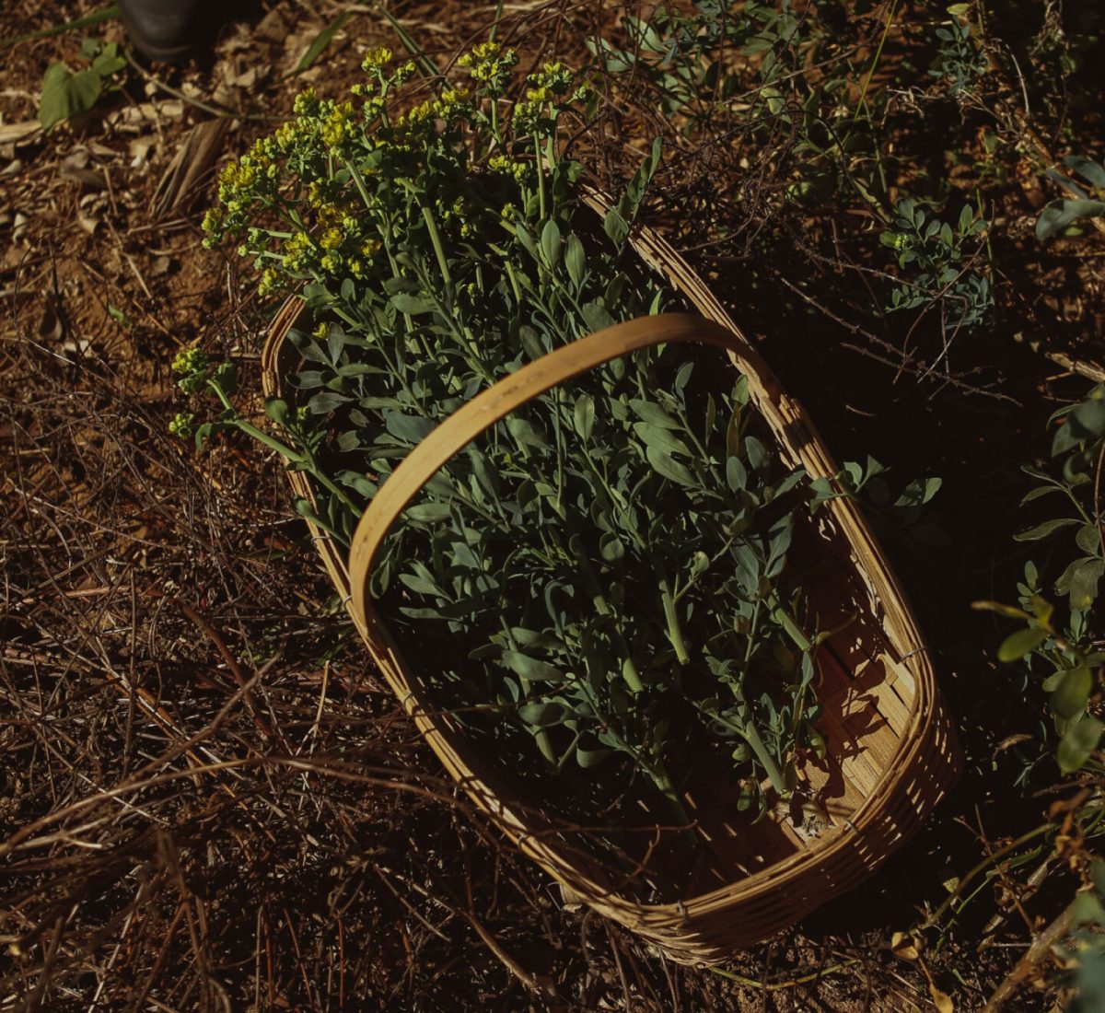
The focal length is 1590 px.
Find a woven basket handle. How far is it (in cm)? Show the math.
Pixel: (505, 405)
Edge pixels: (349, 552), (687, 313)
Apparent span = √((687 - 349)² + (552 - 313)²) = 414 px
True span ≈ 19.2 cm
Depth = focal length · true span / apparent span = 1590 · 19.2 / 414 = 73.7 cm
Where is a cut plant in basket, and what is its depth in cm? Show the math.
Pixel: (545, 480)
Edge pixels: (313, 95), (763, 857)
Apparent span = √((763 - 313)² + (857 - 95)²) = 885 px
True span ≈ 47.8 cm
Depth = focal length · true span / apparent span = 1590 · 47.8 / 885 = 85.9 cm
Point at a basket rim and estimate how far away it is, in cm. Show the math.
Pixel: (864, 566)
Edge pixels: (295, 296), (825, 898)
Apparent span = √((825 - 295)² + (898 - 296)²) = 802 px
True span ≈ 41.3 cm
Depth = focal length · true span / apparent span = 1590 · 41.3 / 802 = 81.9 cm
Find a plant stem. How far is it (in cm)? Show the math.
Pixel: (673, 622)
Edge pixels: (662, 576), (684, 664)
Apparent span = √((684 - 662)² + (664 - 576)²) = 91 px
True span ≈ 4.7 cm
Depth = focal length · true span / apparent span = 1590 · 4.7 / 91 = 82.1 cm
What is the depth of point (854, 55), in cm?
106.4
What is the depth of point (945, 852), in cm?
91.9
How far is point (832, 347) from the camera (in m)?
1.017
